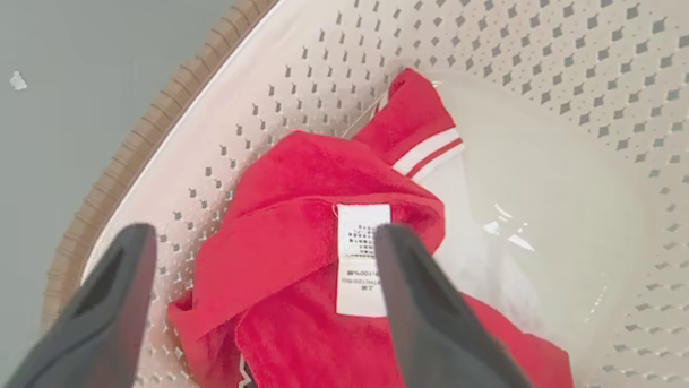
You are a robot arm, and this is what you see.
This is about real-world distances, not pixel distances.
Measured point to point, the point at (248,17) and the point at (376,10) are nine centimetres apart.
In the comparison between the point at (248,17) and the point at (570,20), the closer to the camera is the point at (248,17).
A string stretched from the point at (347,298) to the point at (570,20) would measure seventeen centimetres.
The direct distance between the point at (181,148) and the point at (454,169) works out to seventeen centimetres.
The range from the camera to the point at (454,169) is thirty-three centimetres.
